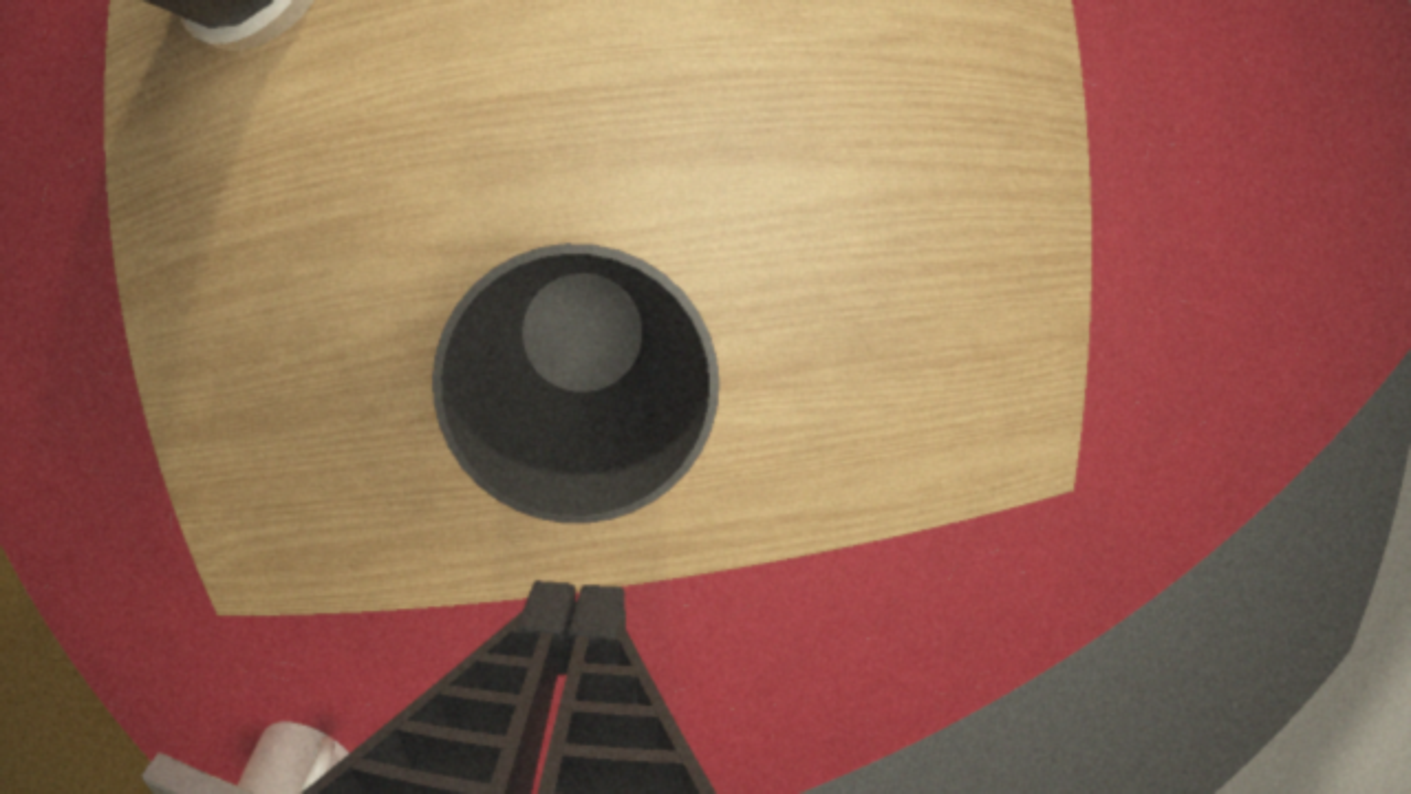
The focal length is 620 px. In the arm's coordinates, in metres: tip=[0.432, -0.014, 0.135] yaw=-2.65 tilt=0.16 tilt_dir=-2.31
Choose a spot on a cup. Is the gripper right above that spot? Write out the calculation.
Cup: at (576, 382)
Going straight down, the gripper lands at: (586, 384)
Gap right in the picture ≈ -0.005 m
Gap up in the picture ≈ 0.001 m
Picture right, in the arm's axes = (cos(yaw), sin(yaw)) = (cos(-2.65), sin(-2.65)) = (-0.882, -0.472)
Picture up, in the arm's axes = (-sin(yaw), cos(yaw)) = (0.472, -0.882)
Move = gap right × picture right + gap up × picture up = -0.005 × (-0.882, -0.472) + 0.001 × (0.472, -0.882) = (0.005, 0.001) m
Goal = tip + move = (0.432, -0.014) + (0.005, 0.001) = (0.437, -0.013) m
Distance to move = √(0.005² + 0.001²) = 0.005 m
Lined up (within 0.02 m)? 0.005 < 0.02, so yes
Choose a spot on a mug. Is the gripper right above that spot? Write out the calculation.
Mug: at (289, 759)
Going straight down, the gripper lands at: (586, 384)
Gap right in the picture ≈ -0.210 m
Gap up in the picture ≈ -0.242 m
Picture right, in the arm's axes = (cos(yaw), sin(yaw)) = (cos(-2.65), sin(-2.65)) = (-0.882, -0.472)
Picture up, in the arm's axes = (-sin(yaw), cos(yaw)) = (0.472, -0.882)
Move = gap right × picture right + gap up × picture up = -0.210 × (-0.882, -0.472) + (-0.242) × (0.472, -0.882) = (0.071, 0.313) m
Goal = tip + move = (0.432, -0.014) + (0.071, 0.313) = (0.503, 0.299) m
Distance to move = √(0.071² + 0.313²) = 0.321 m
Lined up (within 0.02 m)? 0.321 ≥ 0.02, so no
